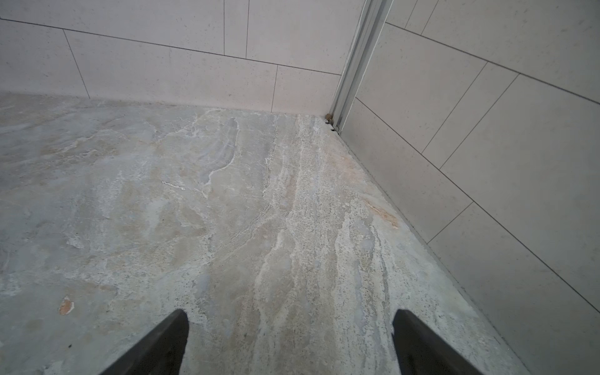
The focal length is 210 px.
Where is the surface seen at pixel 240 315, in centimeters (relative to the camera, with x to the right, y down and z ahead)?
(-3.8, 8.3, 16.4)

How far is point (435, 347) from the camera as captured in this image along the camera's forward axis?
0.068 metres

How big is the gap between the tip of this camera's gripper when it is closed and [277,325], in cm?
8.2

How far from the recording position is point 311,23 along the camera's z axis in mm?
373

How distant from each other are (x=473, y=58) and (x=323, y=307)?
0.333m

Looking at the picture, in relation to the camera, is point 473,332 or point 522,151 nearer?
point 473,332

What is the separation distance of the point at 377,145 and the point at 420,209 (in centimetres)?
14.0

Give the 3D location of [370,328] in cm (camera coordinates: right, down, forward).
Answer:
(6.9, 10.1, 17.9)

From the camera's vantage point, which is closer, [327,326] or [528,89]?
[327,326]

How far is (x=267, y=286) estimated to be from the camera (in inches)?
7.28

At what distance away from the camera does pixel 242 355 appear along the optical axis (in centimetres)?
14.7

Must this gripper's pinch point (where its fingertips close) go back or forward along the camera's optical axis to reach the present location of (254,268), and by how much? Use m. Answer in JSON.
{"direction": "forward", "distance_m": 0.098}

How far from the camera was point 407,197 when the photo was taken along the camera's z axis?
358 millimetres

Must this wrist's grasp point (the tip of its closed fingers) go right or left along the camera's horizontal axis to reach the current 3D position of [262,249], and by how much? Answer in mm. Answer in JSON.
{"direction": "left", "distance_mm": 25}

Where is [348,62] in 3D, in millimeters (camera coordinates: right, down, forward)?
(122, -268, 431)

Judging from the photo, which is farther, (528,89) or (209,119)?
(209,119)

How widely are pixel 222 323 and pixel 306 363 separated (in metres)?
0.068

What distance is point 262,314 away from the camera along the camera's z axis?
0.552 ft

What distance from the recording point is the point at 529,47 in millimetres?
220

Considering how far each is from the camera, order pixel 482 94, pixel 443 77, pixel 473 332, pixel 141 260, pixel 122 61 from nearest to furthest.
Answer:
pixel 141 260, pixel 473 332, pixel 482 94, pixel 443 77, pixel 122 61

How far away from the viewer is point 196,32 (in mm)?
334

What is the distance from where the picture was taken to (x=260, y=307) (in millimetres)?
172

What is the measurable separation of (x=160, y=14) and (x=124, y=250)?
0.327 m

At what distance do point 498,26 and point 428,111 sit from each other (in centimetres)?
10.0

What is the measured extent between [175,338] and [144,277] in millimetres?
108

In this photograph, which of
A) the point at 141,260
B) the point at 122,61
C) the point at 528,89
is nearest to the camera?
the point at 141,260

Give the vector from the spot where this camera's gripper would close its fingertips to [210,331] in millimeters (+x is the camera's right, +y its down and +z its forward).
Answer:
(-56, 37, 59)
